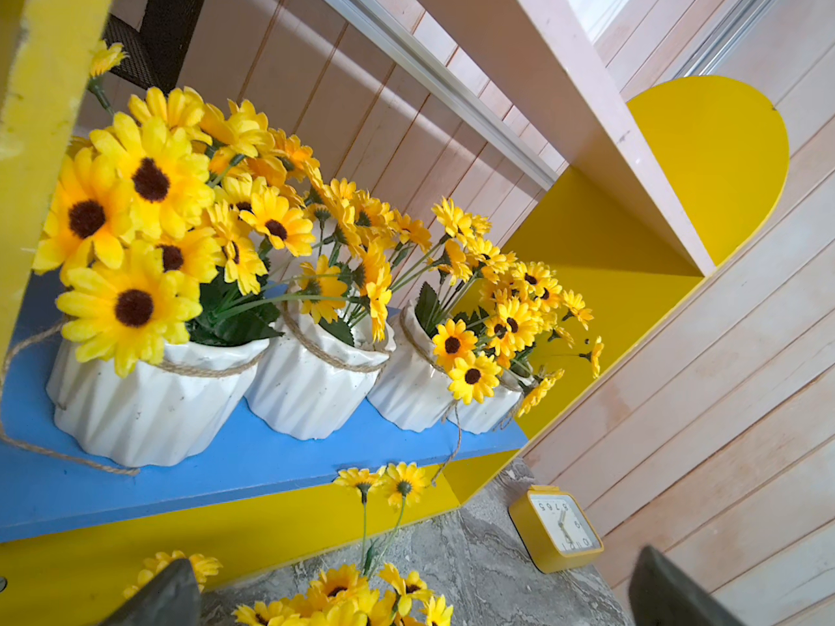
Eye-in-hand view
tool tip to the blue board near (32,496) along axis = 75 millimetres
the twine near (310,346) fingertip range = 188 millimetres
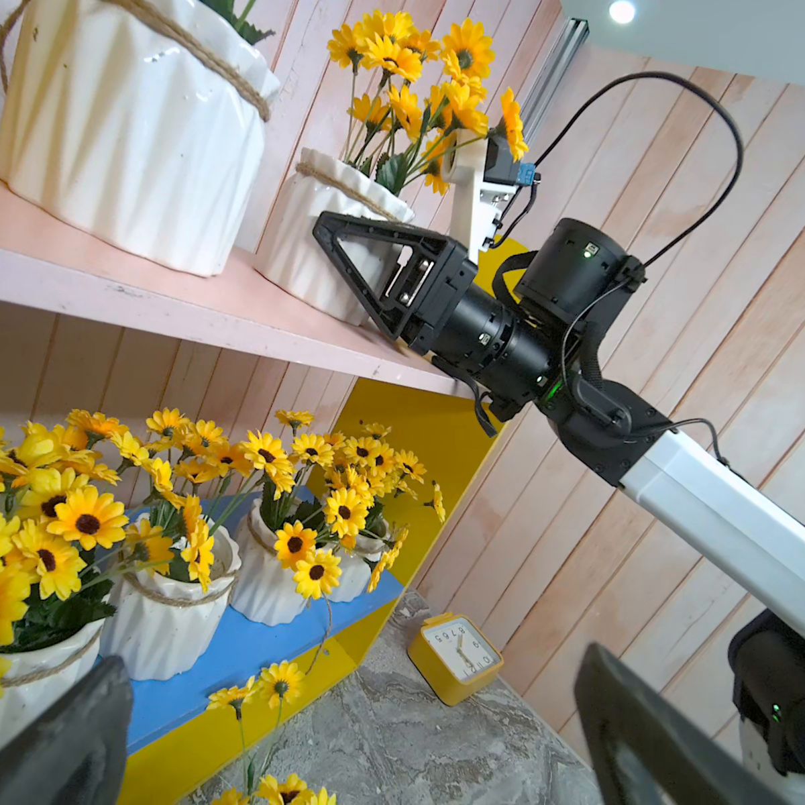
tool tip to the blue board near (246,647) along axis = 193 millimetres
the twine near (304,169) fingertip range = 234 millimetres
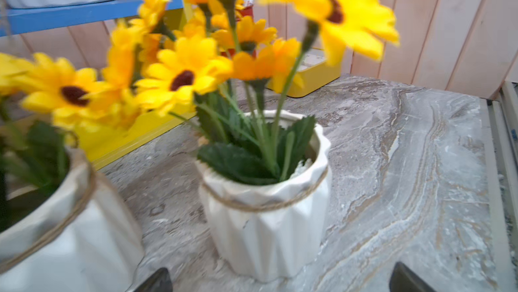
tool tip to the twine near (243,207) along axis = 31 millimetres
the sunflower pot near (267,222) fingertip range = 30 millimetres
